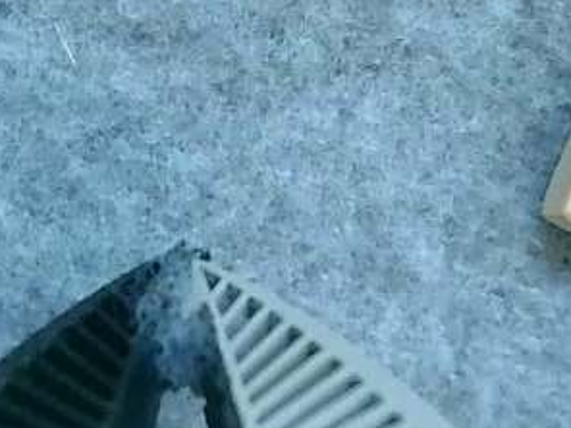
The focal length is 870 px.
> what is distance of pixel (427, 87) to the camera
About 5.4 inches.
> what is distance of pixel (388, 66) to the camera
About 5.3 inches.
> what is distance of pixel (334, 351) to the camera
About 4.1 inches.
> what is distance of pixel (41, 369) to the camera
About 4.0 inches.
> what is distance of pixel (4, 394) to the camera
About 3.8 inches.
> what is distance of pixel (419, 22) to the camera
About 5.3 inches.
